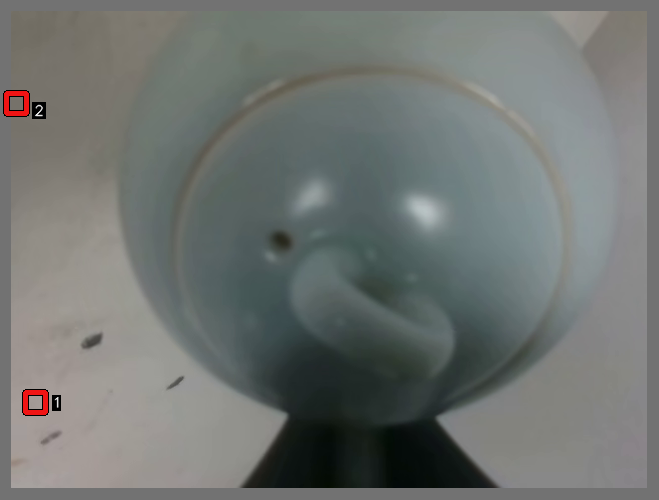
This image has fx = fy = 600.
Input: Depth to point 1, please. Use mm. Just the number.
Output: 266
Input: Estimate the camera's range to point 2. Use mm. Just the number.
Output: 154
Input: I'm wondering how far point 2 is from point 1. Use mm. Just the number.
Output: 159
